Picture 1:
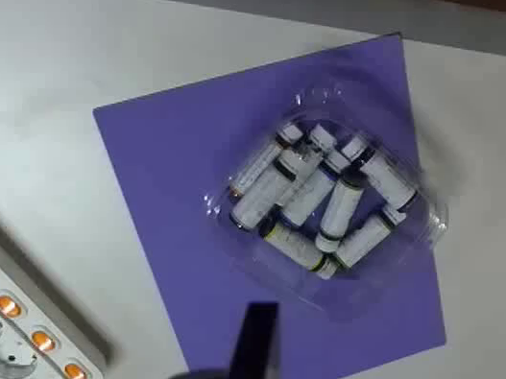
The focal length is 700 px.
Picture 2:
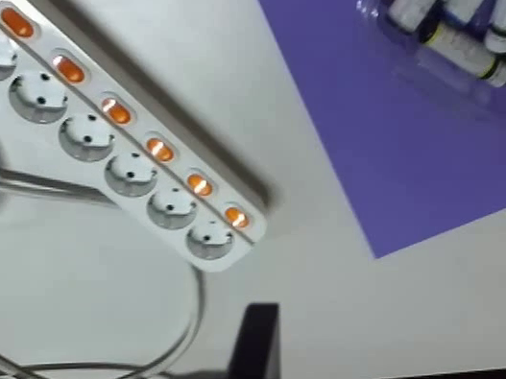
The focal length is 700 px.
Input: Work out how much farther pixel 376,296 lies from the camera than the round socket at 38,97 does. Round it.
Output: About 14 centimetres
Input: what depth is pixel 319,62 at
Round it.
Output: About 56 centimetres
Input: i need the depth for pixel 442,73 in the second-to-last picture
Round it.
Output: About 61 centimetres
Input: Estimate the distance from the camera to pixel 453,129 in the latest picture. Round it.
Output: About 59 centimetres
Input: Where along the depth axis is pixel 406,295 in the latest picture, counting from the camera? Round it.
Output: About 69 centimetres
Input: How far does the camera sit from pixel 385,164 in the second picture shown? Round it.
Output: About 61 centimetres
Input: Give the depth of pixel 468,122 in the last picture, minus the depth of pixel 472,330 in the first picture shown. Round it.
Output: -13 centimetres
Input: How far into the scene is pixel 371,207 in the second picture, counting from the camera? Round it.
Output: About 63 centimetres
